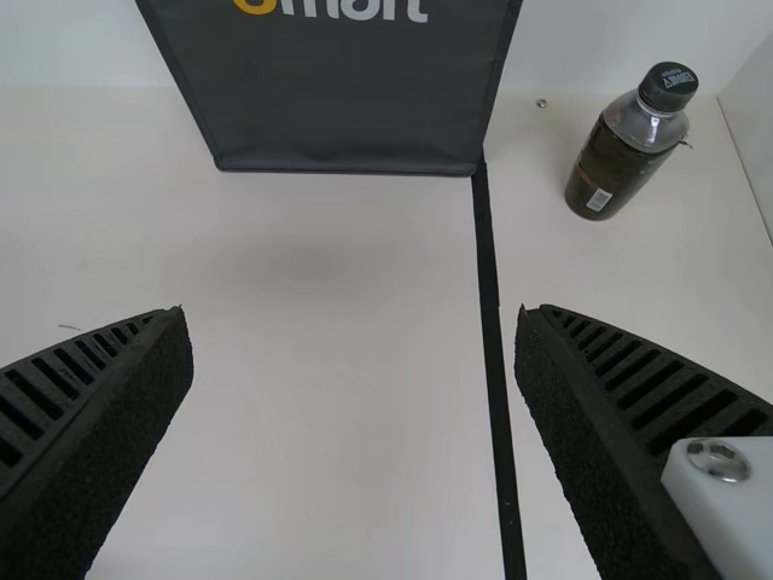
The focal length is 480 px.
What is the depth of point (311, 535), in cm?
38.2
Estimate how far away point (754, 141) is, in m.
0.529
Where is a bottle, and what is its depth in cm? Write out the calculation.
Pixel: (622, 152)
Edge pixels: (568, 205), (695, 74)
Size in pixels = √((695 − 568)² + (205 − 74)²) = 182 px
Real size ≈ 16.7 cm
Distance from the camera = focal length × real size ÷ size in pixels = 480 × 16.7 ÷ 182 = 44.0 cm
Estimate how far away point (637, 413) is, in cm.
7.5
